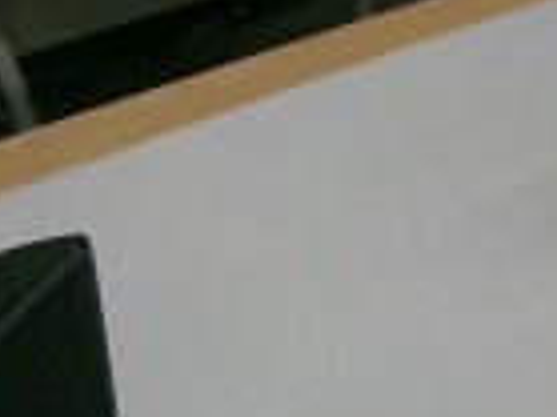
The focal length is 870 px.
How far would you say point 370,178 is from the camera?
397 mm

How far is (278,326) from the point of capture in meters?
0.320

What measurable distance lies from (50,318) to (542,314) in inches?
9.56

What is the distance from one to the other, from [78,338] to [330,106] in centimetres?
38.3

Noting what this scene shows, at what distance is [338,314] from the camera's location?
319 millimetres

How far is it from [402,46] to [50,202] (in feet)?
0.795

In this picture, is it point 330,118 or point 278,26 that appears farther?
point 278,26

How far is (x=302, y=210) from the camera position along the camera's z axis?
0.383 meters

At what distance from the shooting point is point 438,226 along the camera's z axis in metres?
0.355

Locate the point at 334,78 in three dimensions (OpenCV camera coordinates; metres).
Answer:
(0.033, -0.070, 0.491)

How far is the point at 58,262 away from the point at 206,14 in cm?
241.5

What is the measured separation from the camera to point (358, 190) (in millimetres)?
390

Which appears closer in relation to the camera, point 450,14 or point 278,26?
point 450,14

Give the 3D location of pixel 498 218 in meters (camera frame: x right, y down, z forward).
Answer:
(0.091, 0.004, 0.353)

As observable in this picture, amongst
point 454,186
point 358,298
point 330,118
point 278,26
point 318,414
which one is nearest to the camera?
point 318,414

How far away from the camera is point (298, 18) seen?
244.4cm

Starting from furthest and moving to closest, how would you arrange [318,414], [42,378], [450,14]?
[450,14]
[318,414]
[42,378]

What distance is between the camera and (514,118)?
1.385 feet

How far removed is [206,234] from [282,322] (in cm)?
7.3

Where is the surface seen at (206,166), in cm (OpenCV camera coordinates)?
(-3.2, -1.9, 43.1)

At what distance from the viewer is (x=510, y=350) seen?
0.286 metres

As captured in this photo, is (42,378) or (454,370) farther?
(454,370)

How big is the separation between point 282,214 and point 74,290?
0.966 ft
